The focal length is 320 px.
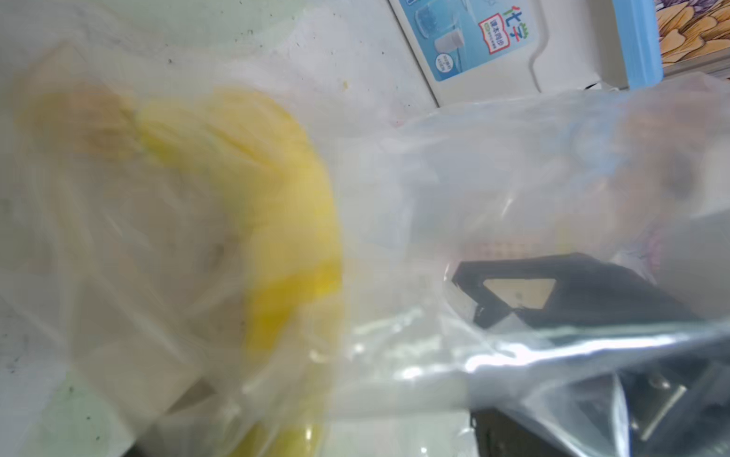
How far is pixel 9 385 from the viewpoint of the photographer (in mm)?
116

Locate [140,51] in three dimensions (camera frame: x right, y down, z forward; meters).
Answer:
(-0.116, -0.086, 0.154)

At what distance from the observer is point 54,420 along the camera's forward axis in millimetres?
125

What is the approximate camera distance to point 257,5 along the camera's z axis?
8.06 inches

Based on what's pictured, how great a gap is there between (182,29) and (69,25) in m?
0.051

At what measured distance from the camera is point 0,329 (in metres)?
0.115

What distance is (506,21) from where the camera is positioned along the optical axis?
0.268 m

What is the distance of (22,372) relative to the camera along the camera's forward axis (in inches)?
4.68

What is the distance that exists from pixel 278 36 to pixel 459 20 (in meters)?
0.171

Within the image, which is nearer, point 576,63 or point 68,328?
point 68,328

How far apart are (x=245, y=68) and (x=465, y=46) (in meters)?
0.210

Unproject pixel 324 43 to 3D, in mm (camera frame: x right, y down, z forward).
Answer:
(-33, -138, 246)

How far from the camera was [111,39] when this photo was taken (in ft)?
0.477

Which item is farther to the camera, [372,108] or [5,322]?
[372,108]

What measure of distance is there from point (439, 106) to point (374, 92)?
113 mm

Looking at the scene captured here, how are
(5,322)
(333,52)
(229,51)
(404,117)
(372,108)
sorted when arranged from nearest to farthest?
1. (5,322)
2. (229,51)
3. (333,52)
4. (372,108)
5. (404,117)

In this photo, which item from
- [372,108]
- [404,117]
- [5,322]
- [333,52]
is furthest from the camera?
[404,117]

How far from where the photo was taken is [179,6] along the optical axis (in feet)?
0.554

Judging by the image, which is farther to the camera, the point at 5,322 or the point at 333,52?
the point at 333,52

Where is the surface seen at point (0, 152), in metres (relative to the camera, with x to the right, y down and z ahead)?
(-0.145, -0.028, 0.117)

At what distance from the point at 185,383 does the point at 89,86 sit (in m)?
0.139

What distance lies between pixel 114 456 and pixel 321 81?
0.784ft

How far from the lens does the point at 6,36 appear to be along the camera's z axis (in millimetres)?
119
